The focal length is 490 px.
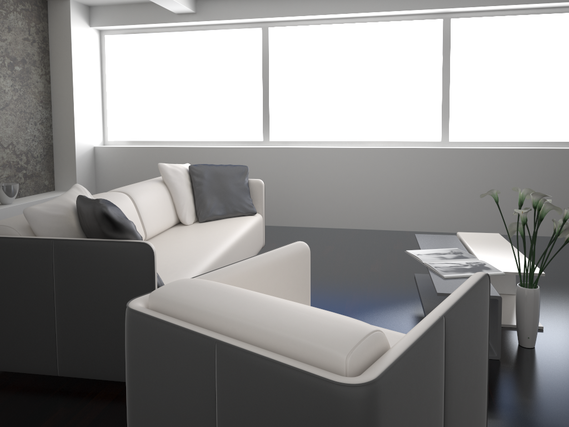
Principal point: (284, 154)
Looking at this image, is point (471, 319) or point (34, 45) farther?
point (34, 45)

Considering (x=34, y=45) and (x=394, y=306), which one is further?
(x=34, y=45)

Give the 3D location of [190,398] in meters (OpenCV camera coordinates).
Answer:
(-0.22, 0.58, 1.17)

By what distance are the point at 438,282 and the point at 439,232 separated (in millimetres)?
2614

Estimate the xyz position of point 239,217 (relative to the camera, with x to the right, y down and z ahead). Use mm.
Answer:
(-367, 505, 3963)

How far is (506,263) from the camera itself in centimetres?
287

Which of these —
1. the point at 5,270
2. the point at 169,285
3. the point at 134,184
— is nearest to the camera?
the point at 169,285

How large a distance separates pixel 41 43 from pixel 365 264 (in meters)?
4.14

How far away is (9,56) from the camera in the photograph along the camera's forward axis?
4878 millimetres

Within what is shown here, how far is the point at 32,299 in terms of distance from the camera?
2125 millimetres

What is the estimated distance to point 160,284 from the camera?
2.16m

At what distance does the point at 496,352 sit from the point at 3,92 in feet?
15.6

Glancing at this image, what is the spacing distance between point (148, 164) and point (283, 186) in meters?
1.62

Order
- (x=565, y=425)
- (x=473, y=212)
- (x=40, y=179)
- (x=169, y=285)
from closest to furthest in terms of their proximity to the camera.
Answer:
1. (x=169, y=285)
2. (x=565, y=425)
3. (x=473, y=212)
4. (x=40, y=179)

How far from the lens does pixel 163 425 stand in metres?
1.24

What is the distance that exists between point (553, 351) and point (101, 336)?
2157 mm

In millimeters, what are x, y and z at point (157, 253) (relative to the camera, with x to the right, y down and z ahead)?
(-753, 587, 2900)

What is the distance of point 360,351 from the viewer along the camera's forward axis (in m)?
1.01

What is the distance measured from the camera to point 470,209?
4.97m

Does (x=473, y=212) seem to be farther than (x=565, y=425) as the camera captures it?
Yes

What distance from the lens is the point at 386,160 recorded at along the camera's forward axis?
16.8ft

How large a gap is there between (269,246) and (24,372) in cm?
257

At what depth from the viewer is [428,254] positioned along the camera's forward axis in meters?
3.01
